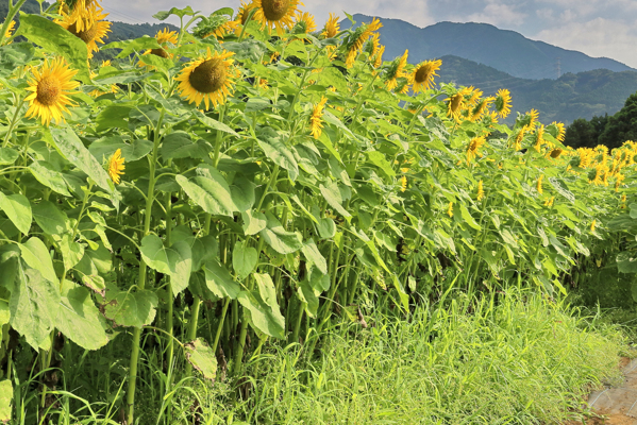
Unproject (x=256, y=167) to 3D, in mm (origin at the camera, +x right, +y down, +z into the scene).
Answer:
(-226, -164, 2184)

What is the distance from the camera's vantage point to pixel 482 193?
3957 mm

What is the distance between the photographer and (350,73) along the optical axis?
3035 mm

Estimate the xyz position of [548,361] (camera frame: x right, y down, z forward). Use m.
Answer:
(1.34, 0.88, 3.65)

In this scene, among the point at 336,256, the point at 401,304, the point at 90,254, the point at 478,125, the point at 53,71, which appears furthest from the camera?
the point at 478,125

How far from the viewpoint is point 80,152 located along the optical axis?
4.68ft

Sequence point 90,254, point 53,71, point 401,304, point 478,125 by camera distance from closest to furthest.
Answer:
point 53,71 → point 90,254 → point 401,304 → point 478,125

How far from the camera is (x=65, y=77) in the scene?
4.73 feet

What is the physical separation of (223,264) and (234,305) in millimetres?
301

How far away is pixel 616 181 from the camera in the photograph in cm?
594

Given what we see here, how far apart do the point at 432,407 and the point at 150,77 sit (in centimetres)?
188

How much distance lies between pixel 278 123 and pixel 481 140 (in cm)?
205

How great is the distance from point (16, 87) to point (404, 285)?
8.68 ft

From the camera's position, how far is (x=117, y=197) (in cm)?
158

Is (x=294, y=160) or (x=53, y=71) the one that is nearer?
(x=53, y=71)

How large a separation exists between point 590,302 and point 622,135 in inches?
1452

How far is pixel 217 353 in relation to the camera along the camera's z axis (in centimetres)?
245

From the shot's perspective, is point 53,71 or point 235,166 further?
point 235,166

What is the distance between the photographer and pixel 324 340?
2916 mm

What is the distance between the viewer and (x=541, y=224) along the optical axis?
4.70 metres

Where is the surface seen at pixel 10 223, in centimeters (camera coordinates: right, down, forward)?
(-85, 3, 161)

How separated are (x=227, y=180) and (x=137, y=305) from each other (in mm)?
527

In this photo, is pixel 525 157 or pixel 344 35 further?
pixel 525 157
